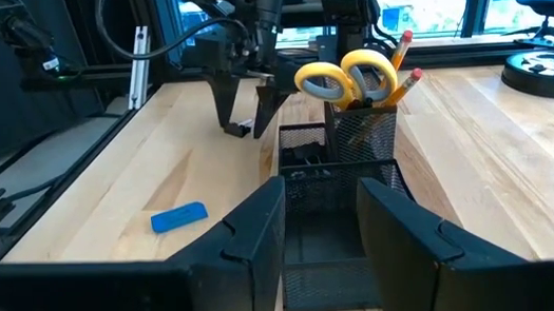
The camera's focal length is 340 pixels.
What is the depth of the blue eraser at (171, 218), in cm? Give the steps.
Physical size ≈ 5.2 cm
Edges: (151, 226), (206, 207)
Size in pixels = √((206 - 151)² + (226 - 207)²) = 58 px
Distance from the camera = focal length × physical size / size in pixels = 340 × 5.2 / 58 = 30.5 cm
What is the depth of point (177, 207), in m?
0.344
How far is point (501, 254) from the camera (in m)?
0.060
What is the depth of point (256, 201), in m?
0.085
